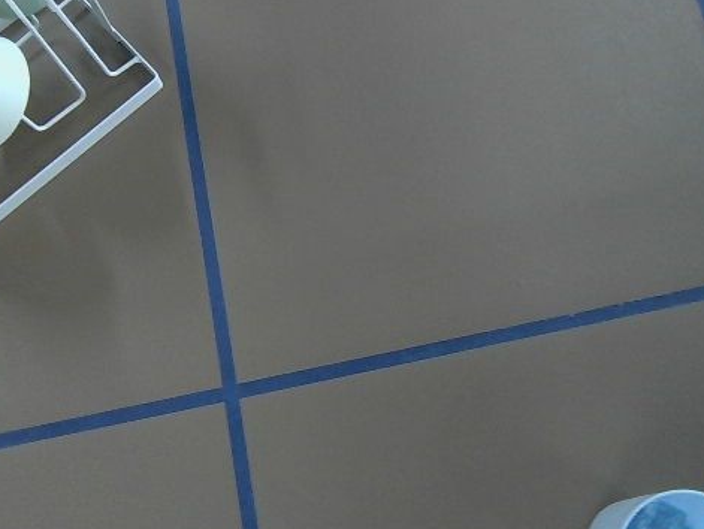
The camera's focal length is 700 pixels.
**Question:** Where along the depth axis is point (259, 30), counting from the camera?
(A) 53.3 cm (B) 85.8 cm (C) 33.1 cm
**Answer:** (A) 53.3 cm

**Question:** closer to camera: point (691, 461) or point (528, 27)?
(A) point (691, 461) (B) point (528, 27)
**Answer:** (A) point (691, 461)

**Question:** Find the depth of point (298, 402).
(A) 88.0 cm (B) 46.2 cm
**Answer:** (B) 46.2 cm

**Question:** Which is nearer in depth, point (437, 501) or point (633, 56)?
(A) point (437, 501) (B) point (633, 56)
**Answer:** (A) point (437, 501)

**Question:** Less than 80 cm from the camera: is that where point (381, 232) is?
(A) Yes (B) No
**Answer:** (A) Yes

